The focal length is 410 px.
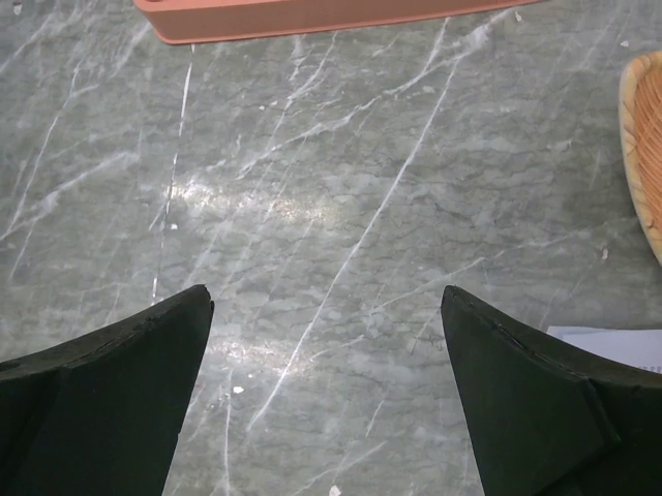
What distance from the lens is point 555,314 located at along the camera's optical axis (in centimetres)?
28.7

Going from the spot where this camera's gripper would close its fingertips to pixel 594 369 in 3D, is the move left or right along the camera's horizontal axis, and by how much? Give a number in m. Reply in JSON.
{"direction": "right", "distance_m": 0.053}

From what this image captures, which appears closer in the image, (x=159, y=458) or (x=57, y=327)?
(x=159, y=458)

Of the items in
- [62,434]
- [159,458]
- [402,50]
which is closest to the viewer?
[62,434]

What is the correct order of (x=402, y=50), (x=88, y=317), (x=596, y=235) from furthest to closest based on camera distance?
1. (x=88, y=317)
2. (x=402, y=50)
3. (x=596, y=235)

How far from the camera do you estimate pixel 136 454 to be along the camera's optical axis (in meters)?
0.097

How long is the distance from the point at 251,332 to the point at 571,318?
0.775ft

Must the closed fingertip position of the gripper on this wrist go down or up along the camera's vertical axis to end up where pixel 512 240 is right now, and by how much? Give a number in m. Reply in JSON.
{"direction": "up", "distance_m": 0.023}

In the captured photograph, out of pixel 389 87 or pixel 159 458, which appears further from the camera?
pixel 389 87

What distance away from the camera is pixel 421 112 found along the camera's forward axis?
308 mm

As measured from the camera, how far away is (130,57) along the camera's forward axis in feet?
1.142

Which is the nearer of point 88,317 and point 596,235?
point 596,235

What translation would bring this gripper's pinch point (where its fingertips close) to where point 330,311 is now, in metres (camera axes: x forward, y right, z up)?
(0.163, -0.001, -0.032)

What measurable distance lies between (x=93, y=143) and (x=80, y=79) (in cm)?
6.0

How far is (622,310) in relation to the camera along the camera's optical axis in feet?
0.921

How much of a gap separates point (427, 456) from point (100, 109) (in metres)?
0.390

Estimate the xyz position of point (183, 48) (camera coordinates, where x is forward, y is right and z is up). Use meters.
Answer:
(0.341, -0.131, 0.167)

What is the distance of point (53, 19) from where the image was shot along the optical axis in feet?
1.187

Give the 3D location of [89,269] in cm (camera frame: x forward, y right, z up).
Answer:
(34.5, -21.4, -2.0)

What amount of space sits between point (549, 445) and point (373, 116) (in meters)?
0.276

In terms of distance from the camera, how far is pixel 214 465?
12.63 inches

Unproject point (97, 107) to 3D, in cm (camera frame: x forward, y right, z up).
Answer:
(35.1, -21.0, 12.0)

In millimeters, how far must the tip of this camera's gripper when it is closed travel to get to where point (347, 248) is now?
164

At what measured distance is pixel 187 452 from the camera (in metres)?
0.325

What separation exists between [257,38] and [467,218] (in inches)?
8.75

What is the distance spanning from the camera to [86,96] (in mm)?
353

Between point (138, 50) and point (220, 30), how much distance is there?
0.081m
